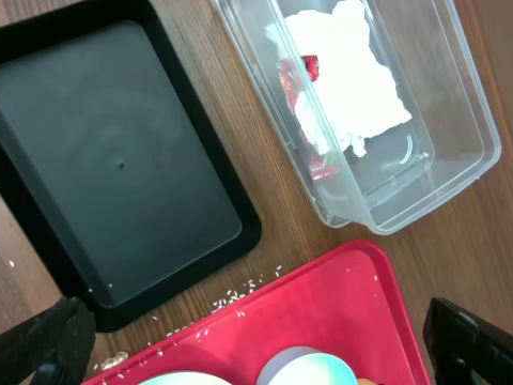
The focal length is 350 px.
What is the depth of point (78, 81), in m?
0.332
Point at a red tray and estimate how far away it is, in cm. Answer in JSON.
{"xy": [330, 309], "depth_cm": 42.1}
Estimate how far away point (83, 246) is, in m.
0.335
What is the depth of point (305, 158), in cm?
40.1
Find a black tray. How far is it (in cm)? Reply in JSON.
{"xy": [64, 90], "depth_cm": 32.8}
